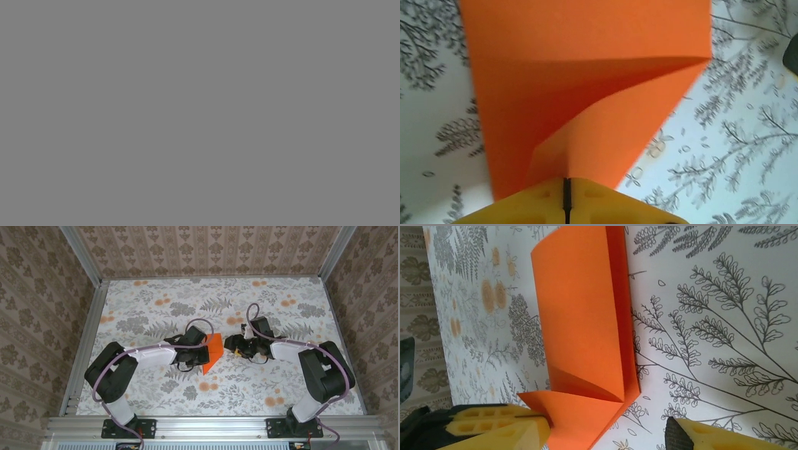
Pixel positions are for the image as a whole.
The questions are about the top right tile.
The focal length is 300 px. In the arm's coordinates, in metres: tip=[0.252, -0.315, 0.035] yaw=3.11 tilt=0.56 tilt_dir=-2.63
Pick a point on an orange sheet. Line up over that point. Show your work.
Orange sheet: pixel (582, 14)
Where the gripper would land: (546, 171)
Gap right in the image ~ 0.016 m
Gap up in the image ~ 0.056 m
Image right, in the arm's axes = (cos(yaw), sin(yaw)) = (cos(3.11), sin(3.11)) = (-1.000, 0.032)
Image up, in the arm's axes = (-sin(yaw), cos(yaw)) = (-0.032, -1.000)
Move = gap right * image right + gap up * image up = 0.016 * (-1.000, 0.032) + 0.056 * (-0.032, -1.000) = (-0.018, -0.055) m
Goal = tip + move = (0.252, -0.315) + (-0.018, -0.055) = (0.234, -0.370) m
Length of the move = sqrt((-0.018)**2 + (-0.055)**2) = 0.058 m
Lined up already (within 0.02 m)? 0.058 >= 0.02, so no
